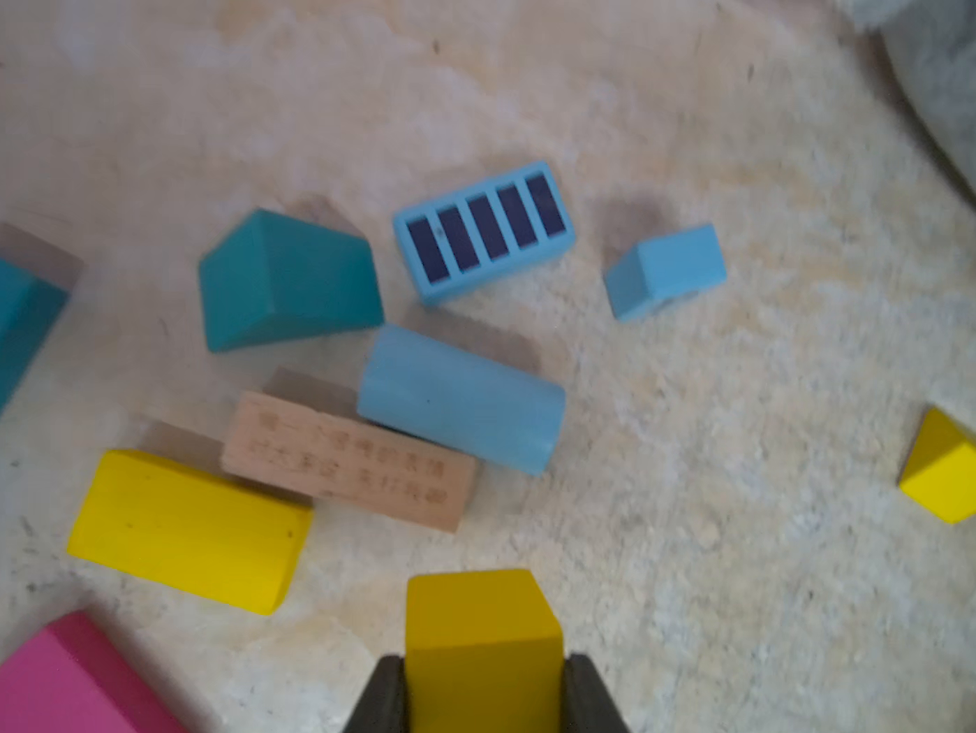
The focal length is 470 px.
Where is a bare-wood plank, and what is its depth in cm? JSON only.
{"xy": [349, 464], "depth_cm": 14.6}
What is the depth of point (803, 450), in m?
0.184
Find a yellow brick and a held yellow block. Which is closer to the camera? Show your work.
Yellow brick: at (188, 530), depth ≈ 13.7 cm
Held yellow block: at (478, 625), depth ≈ 8.2 cm
Comparison: 8.2 < 13.7
Closer: held yellow block
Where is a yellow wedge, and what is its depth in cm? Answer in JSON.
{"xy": [958, 468], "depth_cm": 17.7}
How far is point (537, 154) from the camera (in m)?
0.178
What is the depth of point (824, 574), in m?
0.181
